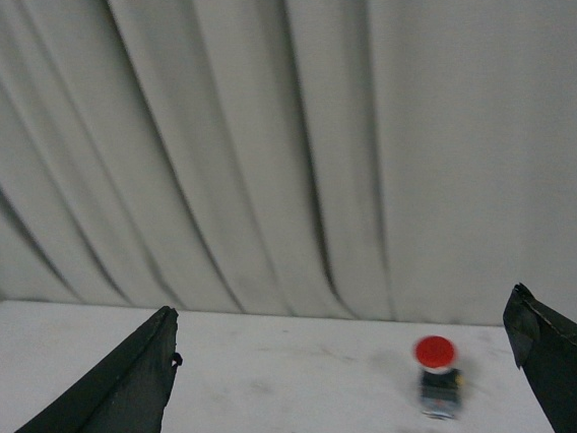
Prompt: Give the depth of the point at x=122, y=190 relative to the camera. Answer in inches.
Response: 21.1

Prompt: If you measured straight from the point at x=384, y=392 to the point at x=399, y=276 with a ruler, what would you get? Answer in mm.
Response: 127

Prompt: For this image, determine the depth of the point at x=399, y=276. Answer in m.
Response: 0.462

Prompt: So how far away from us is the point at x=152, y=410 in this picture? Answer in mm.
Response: 86

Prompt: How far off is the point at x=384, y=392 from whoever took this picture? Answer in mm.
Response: 432

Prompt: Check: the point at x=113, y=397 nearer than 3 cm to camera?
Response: No

